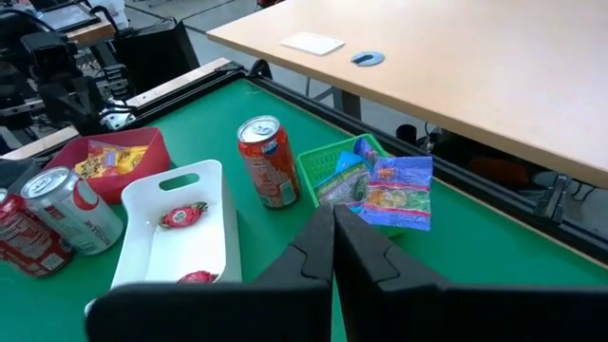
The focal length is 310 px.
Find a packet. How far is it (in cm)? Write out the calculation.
Pixel: (397, 199)
Edges: (367, 191), (429, 193)
Span in pixels = √((429 - 367)² + (193 - 191)²) = 62 px
Actual span ≈ 6.7 cm
Depth = focal length · actual span / span in pixels = 310 · 6.7 / 62 = 33.5 cm
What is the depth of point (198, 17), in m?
4.41
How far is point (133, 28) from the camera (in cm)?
250.5
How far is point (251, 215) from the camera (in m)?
0.45
